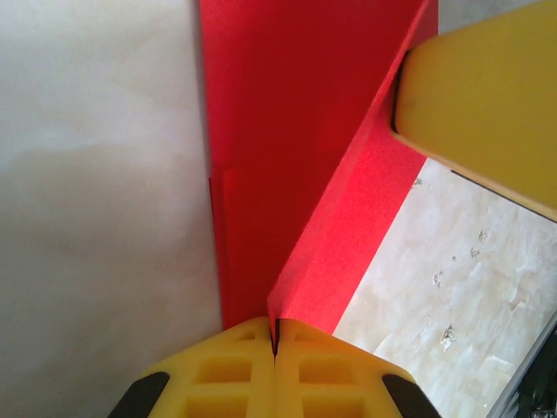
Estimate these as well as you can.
> How far off is the paper @ [287, 157] from whoever took this picture? Use a full sentence.
The paper @ [287, 157] has a depth from the camera of 0.07 metres.
> Work out how far the spot at pixel [230, 77] is from the camera's viewpoint. Use a full sentence.
The spot at pixel [230, 77] is at a depth of 0.07 metres.
> Is the spot at pixel [222, 297] nearer the camera than the spot at pixel [421, 131], or is it the reverse? Use a full sentence.
Of the spot at pixel [222, 297] and the spot at pixel [421, 131], the one in front from the camera's view is the spot at pixel [421, 131].
> Estimate the distance between the camera and the spot at pixel [294, 309]. Use a full sentence.
Looking through the camera, the spot at pixel [294, 309] is about 0.10 metres away.
> Looking at this photo, what's the depth of the spot at pixel [164, 219]? Use a full sentence.
From the viewpoint of this photo, the spot at pixel [164, 219] is 0.07 metres away.
> Guess how far the spot at pixel [291, 153] is from the lens. Use a full sentence.
The range from the camera to the spot at pixel [291, 153] is 0.07 metres.
> How much distance separates the camera from the spot at pixel [208, 114]? Use a full sentence.
The distance between the camera and the spot at pixel [208, 114] comes out to 0.07 metres.
